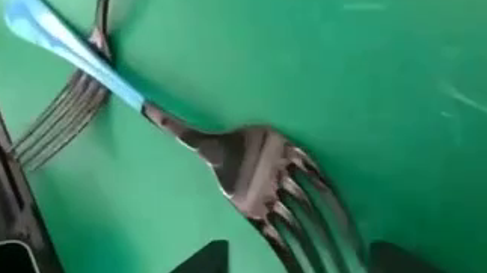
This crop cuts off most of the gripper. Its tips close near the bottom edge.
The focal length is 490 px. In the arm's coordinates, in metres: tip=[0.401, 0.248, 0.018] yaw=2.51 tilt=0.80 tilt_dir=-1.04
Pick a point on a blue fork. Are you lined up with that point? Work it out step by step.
Blue fork: at (219, 154)
Where the gripper would land if lowered straight down: (323, 257)
Gap right in the image: about -0.032 m
Gap up in the image: about 0.023 m
Image right, in the arm's axes = (cos(yaw), sin(yaw)) = (cos(2.51), sin(2.51)) = (-0.807, 0.590)
Image up, in the arm's axes = (-sin(yaw), cos(yaw)) = (-0.590, -0.807)
Move = gap right * image right + gap up * image up = -0.032 * (-0.807, 0.590) + 0.023 * (-0.590, -0.807) = (0.012, -0.037) m
Goal = tip + move = (0.401, 0.248) + (0.012, -0.037) = (0.413, 0.211) m
Length of the move = sqrt(0.012^2 + (-0.037)^2) = 0.039 m
Lined up (within 0.02 m)? 0.039 >= 0.02, so no
